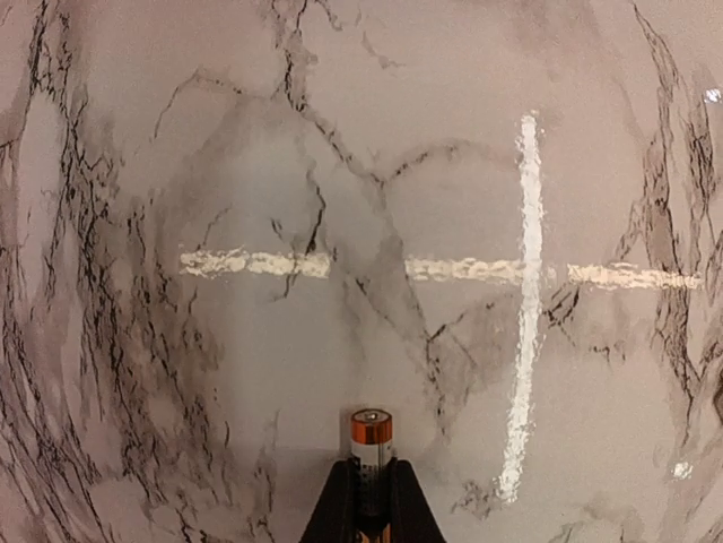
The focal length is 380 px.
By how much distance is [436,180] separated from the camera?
9.3 cm

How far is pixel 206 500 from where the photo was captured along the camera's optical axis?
9.7 cm

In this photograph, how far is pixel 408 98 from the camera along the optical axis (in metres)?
0.092

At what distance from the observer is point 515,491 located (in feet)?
0.317

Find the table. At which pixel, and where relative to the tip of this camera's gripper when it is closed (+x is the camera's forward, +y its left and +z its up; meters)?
(339, 170), offset (0.000, 0.008, 0.080)

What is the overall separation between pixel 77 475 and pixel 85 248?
0.270ft

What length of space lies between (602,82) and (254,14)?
107 millimetres

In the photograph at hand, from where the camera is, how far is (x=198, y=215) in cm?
9.4

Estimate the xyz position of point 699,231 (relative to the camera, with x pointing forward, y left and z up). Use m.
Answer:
(0.093, -0.110, 0.016)

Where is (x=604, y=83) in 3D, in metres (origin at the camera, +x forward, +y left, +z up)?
(0.091, -0.073, 0.060)

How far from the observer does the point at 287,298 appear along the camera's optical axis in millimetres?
94

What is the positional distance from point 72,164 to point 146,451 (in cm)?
9.4

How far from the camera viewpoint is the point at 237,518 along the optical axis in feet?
0.319

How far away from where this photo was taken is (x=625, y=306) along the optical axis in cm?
9.4

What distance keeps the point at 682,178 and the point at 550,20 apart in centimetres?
6.6
